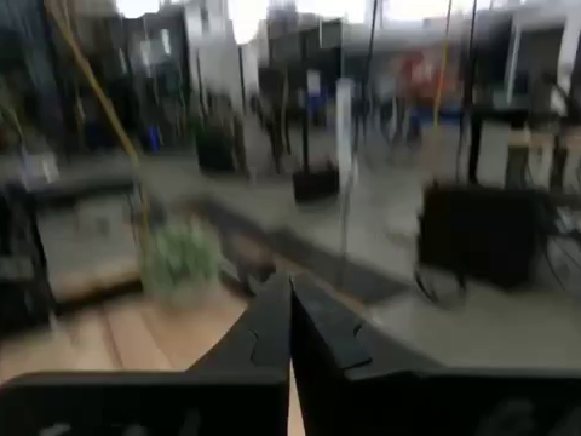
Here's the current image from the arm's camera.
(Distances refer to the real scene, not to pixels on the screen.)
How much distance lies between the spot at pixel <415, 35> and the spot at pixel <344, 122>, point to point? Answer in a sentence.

The segment joining the spot at pixel <415, 35> and the spot at pixel <344, 122> has a length of 1.17 metres.

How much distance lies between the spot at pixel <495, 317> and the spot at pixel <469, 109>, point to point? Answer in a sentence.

The segment joining the spot at pixel <495, 317> and the spot at pixel <469, 109> has a length of 1.62 metres.

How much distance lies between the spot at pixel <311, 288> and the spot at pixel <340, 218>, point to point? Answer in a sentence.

The segment joining the spot at pixel <311, 288> and the spot at pixel <340, 218> has a length of 3.54 metres.

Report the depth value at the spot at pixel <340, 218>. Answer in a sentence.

Measured from the camera, the spot at pixel <340, 218> is 3.61 metres away.

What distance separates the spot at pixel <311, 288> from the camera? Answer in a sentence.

In camera coordinates, the spot at pixel <311, 288> has a depth of 0.09 metres.

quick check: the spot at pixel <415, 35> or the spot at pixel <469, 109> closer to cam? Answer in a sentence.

Measured from the camera, the closer of the spot at pixel <415, 35> and the spot at pixel <469, 109> is the spot at pixel <469, 109>.

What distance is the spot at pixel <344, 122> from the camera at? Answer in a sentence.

Along the camera's viewing axis, the spot at pixel <344, 122> is 4.68 metres out.

